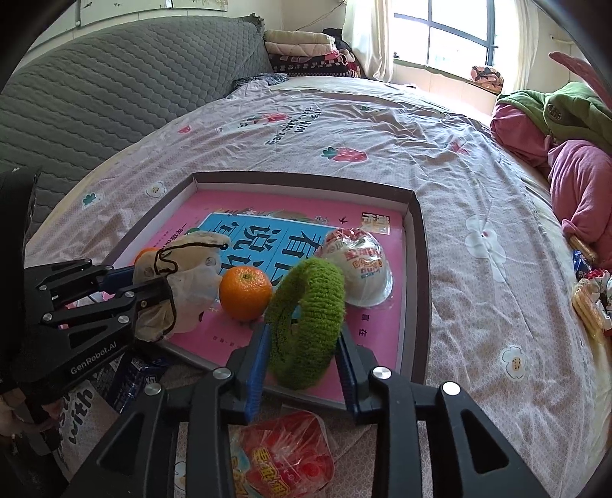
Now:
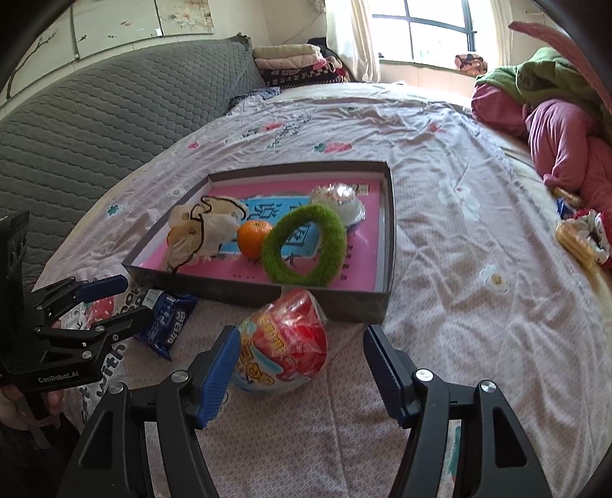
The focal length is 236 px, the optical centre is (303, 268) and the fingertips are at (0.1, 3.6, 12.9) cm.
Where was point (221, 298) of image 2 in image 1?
[198, 367]
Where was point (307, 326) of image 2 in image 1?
[314, 462]
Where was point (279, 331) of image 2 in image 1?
[280, 476]
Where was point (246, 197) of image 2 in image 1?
[236, 212]
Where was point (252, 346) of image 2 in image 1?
[246, 485]
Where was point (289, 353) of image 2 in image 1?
[293, 496]
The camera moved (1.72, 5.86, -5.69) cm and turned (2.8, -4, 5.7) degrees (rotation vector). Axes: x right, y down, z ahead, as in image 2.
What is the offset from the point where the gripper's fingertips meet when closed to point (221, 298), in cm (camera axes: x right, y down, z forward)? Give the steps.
In image 1: (198, 367)
Lens distortion: too large to triangulate
Depth by eye ~ 19.9 cm
Right of the camera ~ -7.3 cm
Down from the camera ~ 2.7 cm
From the fingertips = (right, down, depth) - fingertips = (-7.3, 2.7, 19.9) - (0.1, 3.6, 12.9) = (-7.4, -0.9, 7.0) cm
Between the fingers? no
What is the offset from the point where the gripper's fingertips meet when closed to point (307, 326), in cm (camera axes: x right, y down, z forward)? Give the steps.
In image 1: (314, 462)
Lens distortion: too large to triangulate
Depth by eye ~ 13.3 cm
Right of the camera = (x - centre x) * depth / focal length = (307 - 303) * 13.3 / 236 = 0.2 cm
Down from the camera = (y - centre y) * depth / focal length = (326 - 268) * 13.3 / 236 = 3.3 cm
From the fingertips = (right, down, depth) - fingertips = (0.2, 3.3, 13.3) - (0.1, 3.6, 12.9) = (0.1, -0.3, 0.4) cm
Between the fingers? yes
